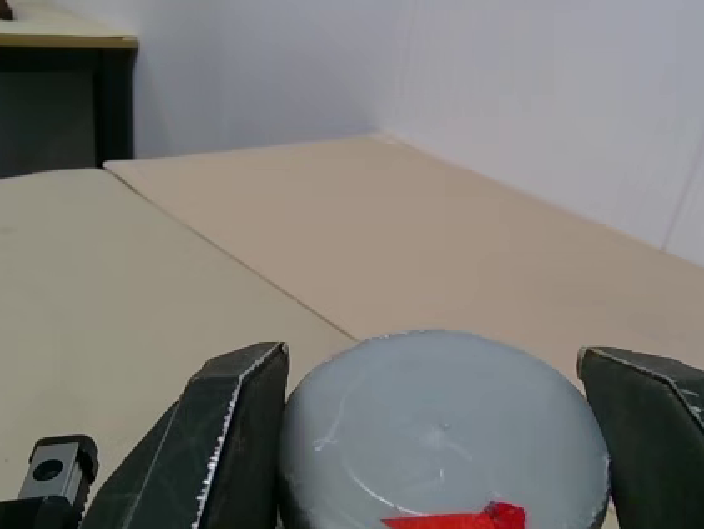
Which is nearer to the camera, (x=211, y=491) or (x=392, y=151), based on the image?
(x=211, y=491)

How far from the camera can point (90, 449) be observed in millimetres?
172

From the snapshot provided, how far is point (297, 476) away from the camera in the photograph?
0.258 ft

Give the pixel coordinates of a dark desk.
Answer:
(9, 55)

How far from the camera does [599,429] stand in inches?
3.38

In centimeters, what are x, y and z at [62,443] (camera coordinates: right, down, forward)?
(-7.4, 4.6, 17.0)

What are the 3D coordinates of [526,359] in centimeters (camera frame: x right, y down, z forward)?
(2.6, 1.4, 9.6)

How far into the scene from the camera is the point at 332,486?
76 mm

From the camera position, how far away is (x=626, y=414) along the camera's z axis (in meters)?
0.08

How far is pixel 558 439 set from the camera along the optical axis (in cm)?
8.2

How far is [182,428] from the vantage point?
6.9 cm

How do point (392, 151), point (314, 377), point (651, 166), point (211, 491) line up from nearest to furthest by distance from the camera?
point (211, 491) < point (314, 377) < point (651, 166) < point (392, 151)

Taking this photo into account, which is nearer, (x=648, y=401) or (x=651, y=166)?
(x=648, y=401)

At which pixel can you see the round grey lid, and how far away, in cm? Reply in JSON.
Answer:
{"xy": [434, 469], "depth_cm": 7.6}

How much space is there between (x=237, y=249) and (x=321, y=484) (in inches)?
17.64

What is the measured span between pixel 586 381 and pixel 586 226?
2.059 feet

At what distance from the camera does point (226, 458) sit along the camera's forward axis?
64mm

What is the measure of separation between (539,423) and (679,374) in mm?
19

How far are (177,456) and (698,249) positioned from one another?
654 millimetres
